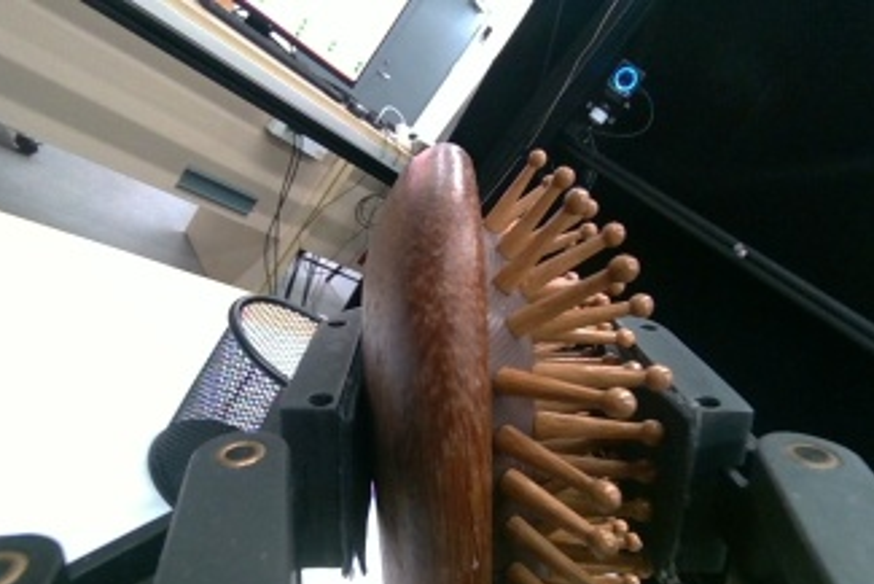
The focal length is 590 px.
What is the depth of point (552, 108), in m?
1.445
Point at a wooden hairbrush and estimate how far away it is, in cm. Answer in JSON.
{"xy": [477, 577], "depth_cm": 7.4}
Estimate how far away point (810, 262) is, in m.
1.125
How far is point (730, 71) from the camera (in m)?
1.322
